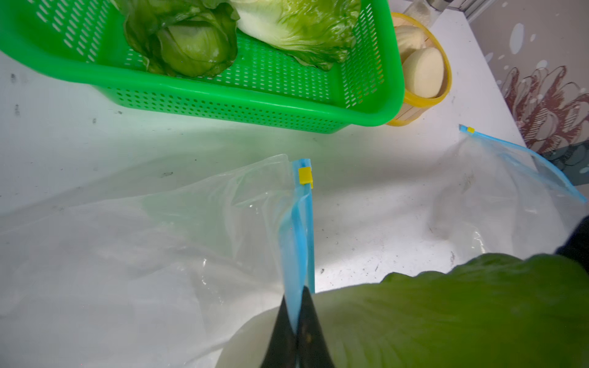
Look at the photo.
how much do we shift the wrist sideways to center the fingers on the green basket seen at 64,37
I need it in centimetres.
21.2 centimetres left
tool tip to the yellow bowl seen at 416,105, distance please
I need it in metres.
0.329 metres
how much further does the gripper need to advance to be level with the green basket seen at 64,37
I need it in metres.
0.164 metres
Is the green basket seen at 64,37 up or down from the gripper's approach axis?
up
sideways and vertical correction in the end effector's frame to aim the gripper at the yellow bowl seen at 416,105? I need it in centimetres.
18.8 centimetres right, then 4.1 centimetres up
